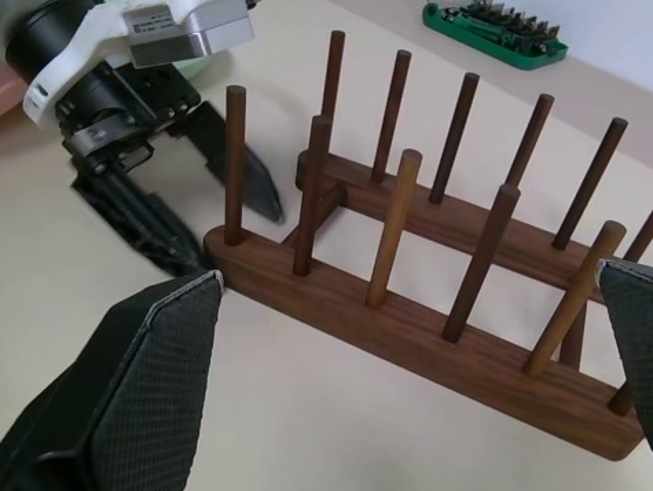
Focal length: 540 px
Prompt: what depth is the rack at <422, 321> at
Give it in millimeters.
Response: ~241 mm

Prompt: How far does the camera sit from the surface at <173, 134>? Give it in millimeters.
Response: ~299 mm

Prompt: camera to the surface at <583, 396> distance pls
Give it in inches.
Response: ~8.6 in

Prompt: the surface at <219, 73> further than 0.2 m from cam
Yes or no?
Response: yes

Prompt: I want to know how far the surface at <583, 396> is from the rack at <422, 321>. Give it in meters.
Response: ~0.073 m

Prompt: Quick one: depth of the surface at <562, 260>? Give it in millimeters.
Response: ~300 mm

